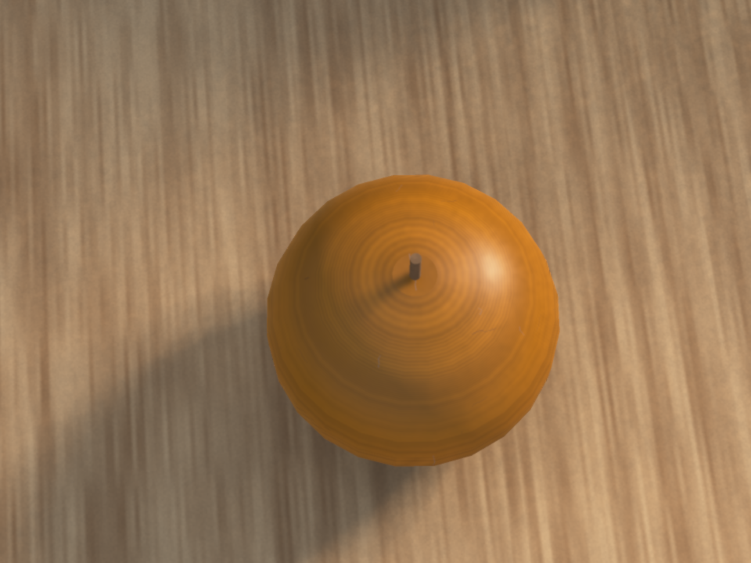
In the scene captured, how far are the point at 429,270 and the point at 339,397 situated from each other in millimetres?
35

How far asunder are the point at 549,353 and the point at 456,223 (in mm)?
38

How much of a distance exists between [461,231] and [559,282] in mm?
68

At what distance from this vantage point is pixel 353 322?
0.365 metres

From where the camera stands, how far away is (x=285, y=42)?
45.6 centimetres

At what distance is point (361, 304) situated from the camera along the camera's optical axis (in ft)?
1.198

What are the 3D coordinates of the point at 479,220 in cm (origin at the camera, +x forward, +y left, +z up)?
(37.6, -2.3, 1.4)

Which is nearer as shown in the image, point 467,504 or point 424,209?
point 424,209

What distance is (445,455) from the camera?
1.251 feet

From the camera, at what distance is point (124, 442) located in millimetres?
419

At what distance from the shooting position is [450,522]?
0.411 metres

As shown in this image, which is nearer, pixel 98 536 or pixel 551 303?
pixel 551 303

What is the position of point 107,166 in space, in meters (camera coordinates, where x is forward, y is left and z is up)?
(0.444, 0.071, 0.030)

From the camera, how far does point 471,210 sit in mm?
377

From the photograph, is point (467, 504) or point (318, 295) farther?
point (467, 504)

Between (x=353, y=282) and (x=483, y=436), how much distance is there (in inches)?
1.87

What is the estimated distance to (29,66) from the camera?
17.89 inches

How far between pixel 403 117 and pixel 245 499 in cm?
11.1

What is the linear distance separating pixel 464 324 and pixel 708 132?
0.119 m

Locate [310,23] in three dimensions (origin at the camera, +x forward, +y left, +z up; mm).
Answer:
(458, 18, 71)

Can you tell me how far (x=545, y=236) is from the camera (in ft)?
1.433
